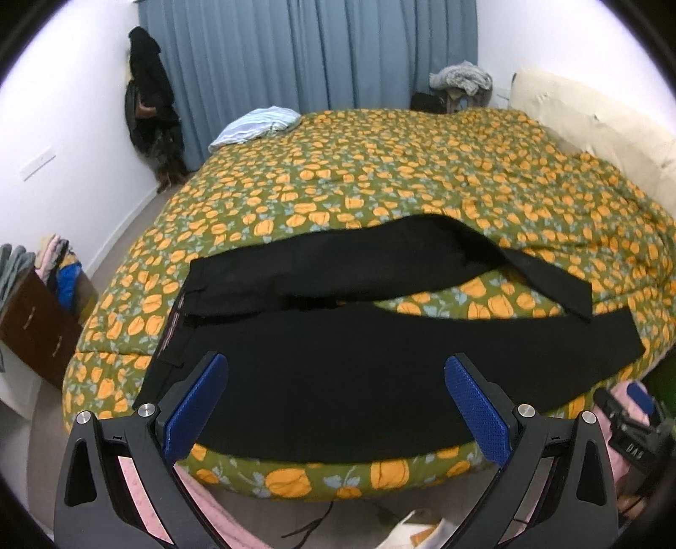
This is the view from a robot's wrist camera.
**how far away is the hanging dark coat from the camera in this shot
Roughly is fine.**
55 inches

